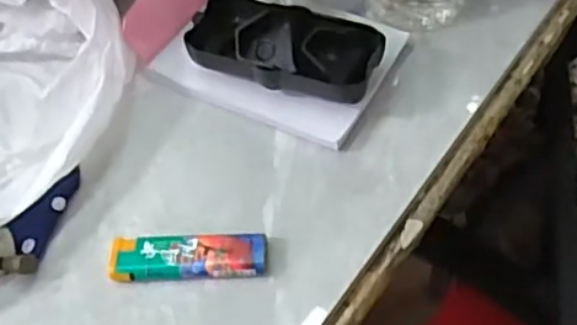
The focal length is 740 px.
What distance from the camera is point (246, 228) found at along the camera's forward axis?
388 mm

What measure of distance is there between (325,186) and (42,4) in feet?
0.686

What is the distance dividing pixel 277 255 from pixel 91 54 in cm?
14.9

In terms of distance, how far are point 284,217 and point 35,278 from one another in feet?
0.427

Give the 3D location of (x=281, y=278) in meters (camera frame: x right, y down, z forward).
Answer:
(-0.004, 0.057, 0.367)

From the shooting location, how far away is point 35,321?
36.4 centimetres

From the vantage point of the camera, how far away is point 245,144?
0.423 metres

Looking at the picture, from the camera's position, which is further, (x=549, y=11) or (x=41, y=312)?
(x=549, y=11)

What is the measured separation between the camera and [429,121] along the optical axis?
421mm

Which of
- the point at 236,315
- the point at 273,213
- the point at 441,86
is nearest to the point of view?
the point at 236,315

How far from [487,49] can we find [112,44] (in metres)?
0.223

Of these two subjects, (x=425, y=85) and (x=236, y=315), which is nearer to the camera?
(x=236, y=315)

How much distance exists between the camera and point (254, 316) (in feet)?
1.171

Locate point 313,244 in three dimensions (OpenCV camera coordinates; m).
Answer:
(0.013, 0.042, 0.377)

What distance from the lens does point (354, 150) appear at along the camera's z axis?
41.1 centimetres

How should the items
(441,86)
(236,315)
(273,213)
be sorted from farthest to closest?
(441,86), (273,213), (236,315)

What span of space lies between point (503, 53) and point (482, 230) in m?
0.231

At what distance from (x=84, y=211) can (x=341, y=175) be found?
0.140 meters

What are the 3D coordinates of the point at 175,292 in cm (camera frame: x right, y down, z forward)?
(-5.5, 6.3, 36.4)

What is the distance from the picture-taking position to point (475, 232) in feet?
2.095

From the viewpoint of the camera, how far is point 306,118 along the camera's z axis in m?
0.423

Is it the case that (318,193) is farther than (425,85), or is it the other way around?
(425,85)

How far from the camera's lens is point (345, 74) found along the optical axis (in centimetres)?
40.5
